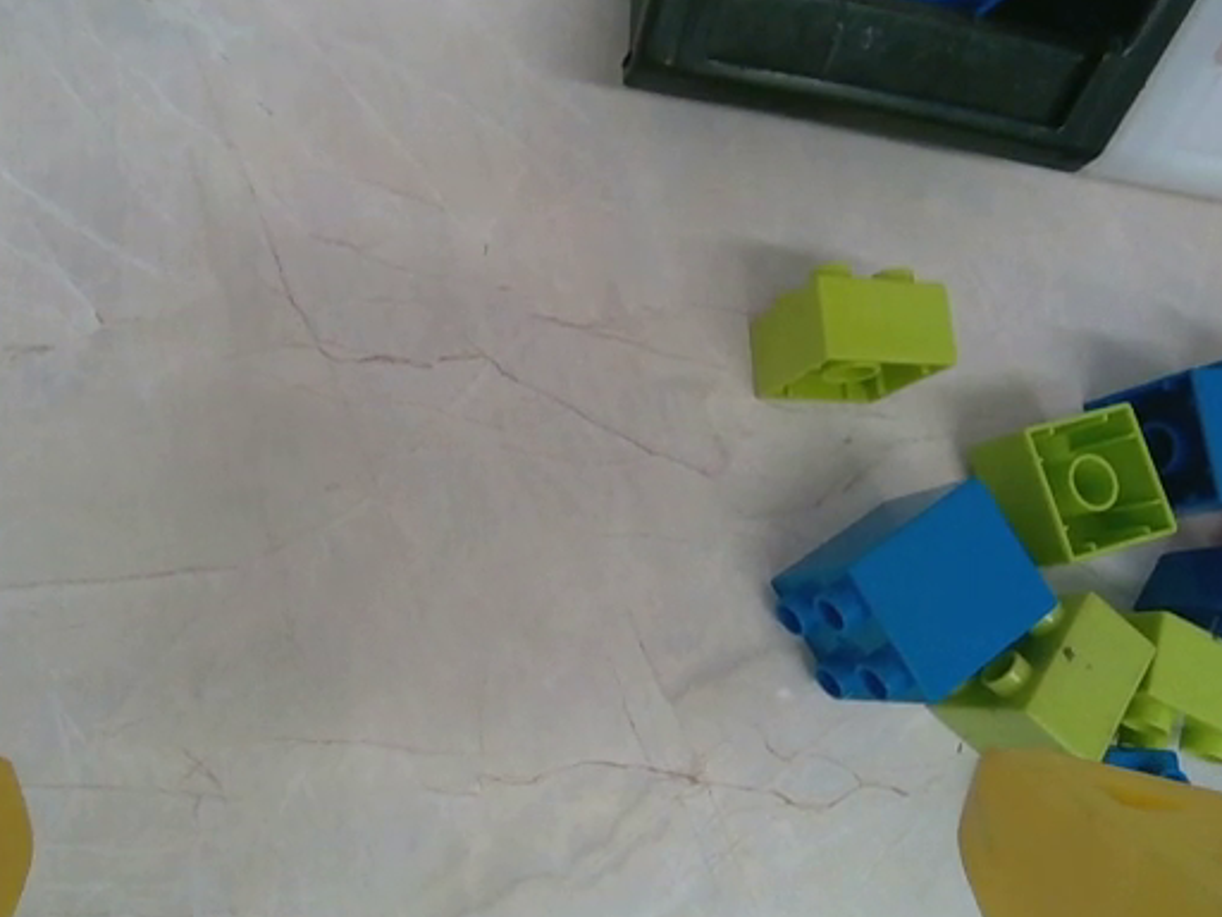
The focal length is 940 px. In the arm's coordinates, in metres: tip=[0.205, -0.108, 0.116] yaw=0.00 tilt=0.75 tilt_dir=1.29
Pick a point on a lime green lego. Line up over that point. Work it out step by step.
Lime green lego: pixel (841, 340)
Going straight down, the gripper lands at: (365, 755)
Offset right in the picture ≈ 0.094 m
Offset up in the picture ≈ 0.083 m
Picture right, in the arm's axes = (cos(yaw), sin(yaw)) = (cos(0.00), sin(0.00)) = (1.000, 0.000)
Picture up, in the arm's axes = (-sin(yaw), cos(yaw)) = (0.000, 1.000)
Move = offset right × picture right + offset up × picture up = 0.094 × (1.000, 0.000) + 0.083 × (0.000, 1.000) = (0.094, 0.083) m
Target = tip + move = (0.205, -0.108) + (0.094, 0.083) = (0.299, -0.025) m
Length of the move = √(0.094² + 0.083²) = 0.125 m
Already lined up (within 0.02 m)? 0.125 ≥ 0.02, so no
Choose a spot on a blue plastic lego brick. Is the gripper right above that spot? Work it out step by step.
Blue plastic lego brick: pixel (910, 600)
Going straight down, the gripper lands at: (365, 755)
Offset right in the picture ≈ 0.104 m
Offset up in the picture ≈ 0.029 m
Picture right, in the arm's axes = (cos(yaw), sin(yaw)) = (cos(0.00), sin(0.00)) = (1.000, 0.000)
Picture up, in the arm's axes = (-sin(yaw), cos(yaw)) = (0.000, 1.000)
Move = offset right × picture right + offset up × picture up = 0.104 × (1.000, 0.000) + 0.029 × (0.000, 1.000) = (0.104, 0.029) m
Target = tip + move = (0.205, -0.108) + (0.104, 0.029) = (0.309, -0.079) m
Length of the move = √(0.104² + 0.029²) = 0.108 m
Lined up (within 0.02 m)? 0.108 ≥ 0.02, so no
